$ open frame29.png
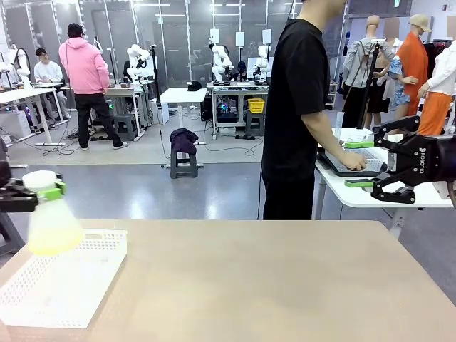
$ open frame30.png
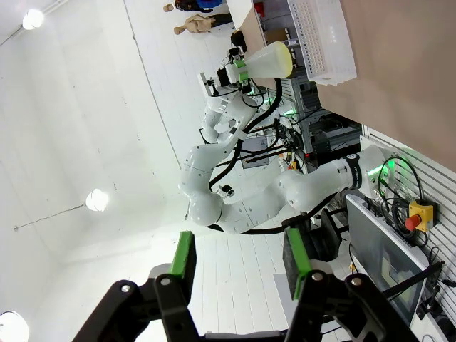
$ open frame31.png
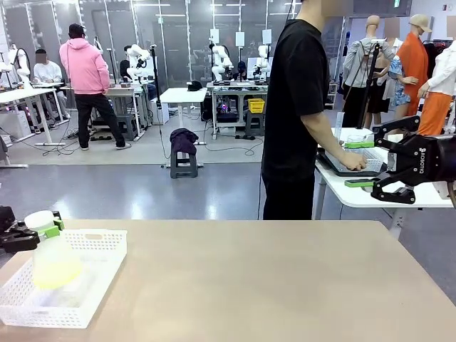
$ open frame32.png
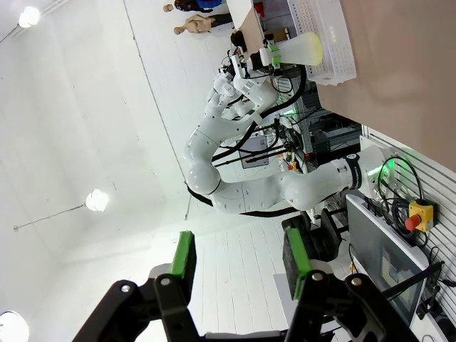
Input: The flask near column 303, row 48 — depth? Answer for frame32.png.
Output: 0.66 m or so.
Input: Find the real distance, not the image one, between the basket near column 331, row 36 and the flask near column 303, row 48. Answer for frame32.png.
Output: About 0.11 m, straight-line.
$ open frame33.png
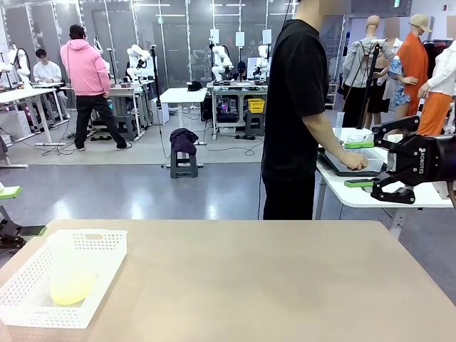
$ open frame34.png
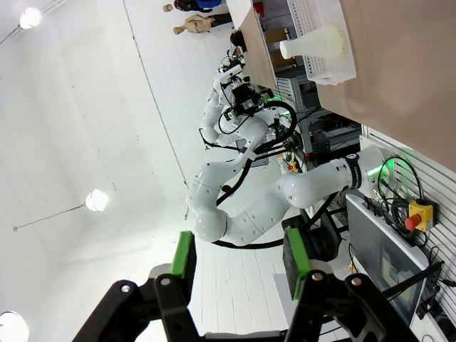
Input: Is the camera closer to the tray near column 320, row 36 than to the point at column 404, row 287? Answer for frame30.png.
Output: nope
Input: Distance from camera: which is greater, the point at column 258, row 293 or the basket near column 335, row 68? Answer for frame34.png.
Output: It's the point at column 258, row 293.
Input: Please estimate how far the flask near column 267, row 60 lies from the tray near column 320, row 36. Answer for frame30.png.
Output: My estimate is 0.24 m.
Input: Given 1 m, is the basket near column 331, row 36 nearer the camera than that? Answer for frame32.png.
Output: yep
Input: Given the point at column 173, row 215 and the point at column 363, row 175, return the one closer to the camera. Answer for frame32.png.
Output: The point at column 363, row 175 is nearer.
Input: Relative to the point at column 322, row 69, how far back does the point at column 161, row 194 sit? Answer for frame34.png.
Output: Approximately 4.37 m.
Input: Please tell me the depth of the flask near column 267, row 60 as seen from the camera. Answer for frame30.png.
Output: Its depth is about 0.66 m.
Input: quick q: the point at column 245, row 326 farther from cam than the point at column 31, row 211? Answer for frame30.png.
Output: nope
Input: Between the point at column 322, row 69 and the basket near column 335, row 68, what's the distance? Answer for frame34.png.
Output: 0.19 m or so.
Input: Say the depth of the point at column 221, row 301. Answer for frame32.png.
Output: Close to 2.76 m.
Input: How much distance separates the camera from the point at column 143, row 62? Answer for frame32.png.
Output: Approximately 4.21 m.
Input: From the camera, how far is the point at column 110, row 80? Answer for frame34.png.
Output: It's 4.24 m away.
